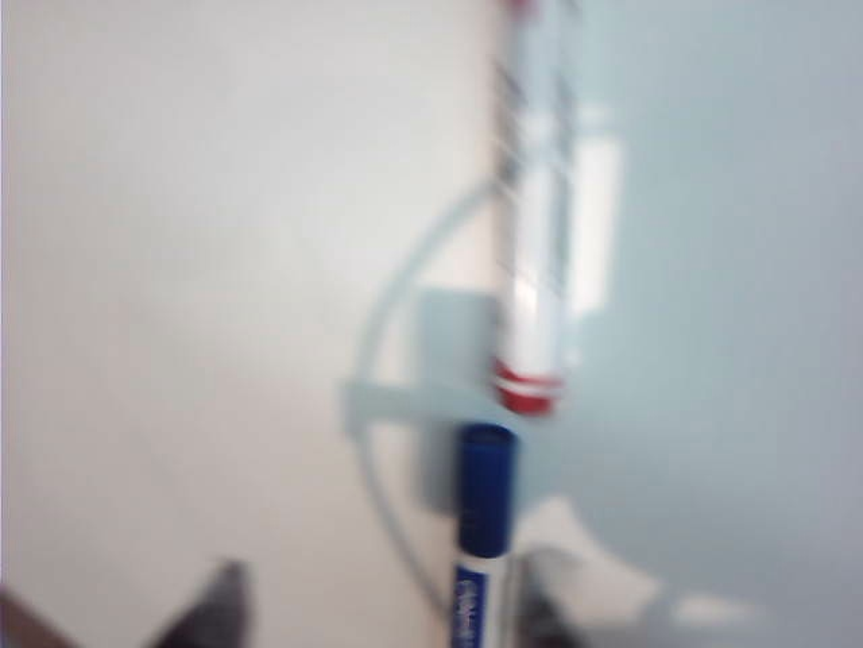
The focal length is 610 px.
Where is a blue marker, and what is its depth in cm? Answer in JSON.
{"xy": [487, 446], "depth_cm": 14.8}
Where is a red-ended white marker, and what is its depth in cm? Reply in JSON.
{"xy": [537, 97], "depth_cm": 12.4}
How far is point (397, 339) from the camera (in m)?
0.16
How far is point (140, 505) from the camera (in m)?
0.20
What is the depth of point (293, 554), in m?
0.19
